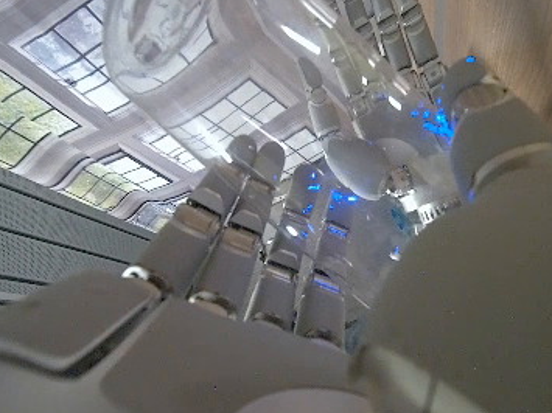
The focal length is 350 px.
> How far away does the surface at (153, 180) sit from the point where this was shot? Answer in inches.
The camera is separated from the surface at (153, 180) by 38.2 inches.
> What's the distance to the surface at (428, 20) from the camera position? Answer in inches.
In camera coordinates, the surface at (428, 20) has a depth of 19.6 inches.
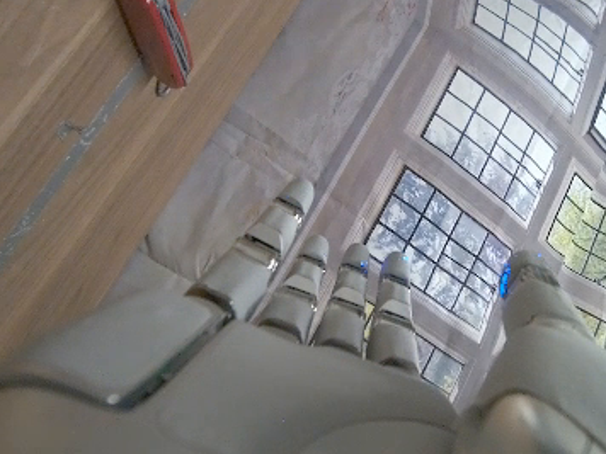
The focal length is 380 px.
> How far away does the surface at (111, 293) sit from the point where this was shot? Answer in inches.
The camera is separated from the surface at (111, 293) by 24.0 inches.
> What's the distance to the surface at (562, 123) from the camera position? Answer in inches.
In camera coordinates, the surface at (562, 123) has a depth of 29.0 inches.
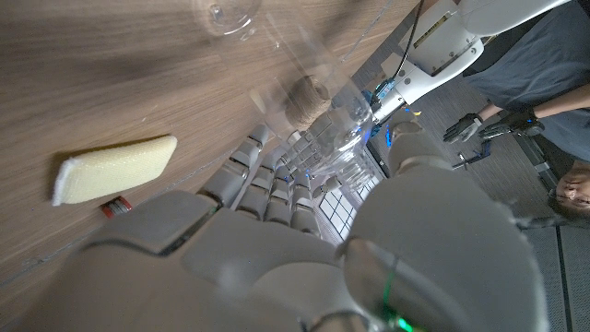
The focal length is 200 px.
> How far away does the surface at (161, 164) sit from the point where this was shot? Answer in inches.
The camera is separated from the surface at (161, 164) by 10.5 inches.
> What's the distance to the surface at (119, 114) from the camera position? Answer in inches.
In camera coordinates, the surface at (119, 114) has a depth of 7.1 inches.
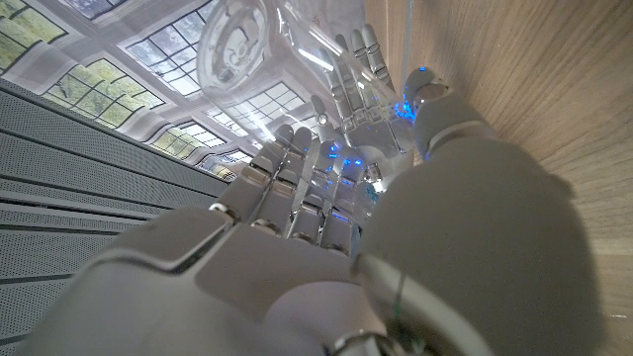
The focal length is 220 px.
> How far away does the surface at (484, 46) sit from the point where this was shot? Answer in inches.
The camera is separated from the surface at (484, 46) by 8.8 inches.
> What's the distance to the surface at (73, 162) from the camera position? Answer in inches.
In camera coordinates, the surface at (73, 162) has a depth of 46.0 inches.
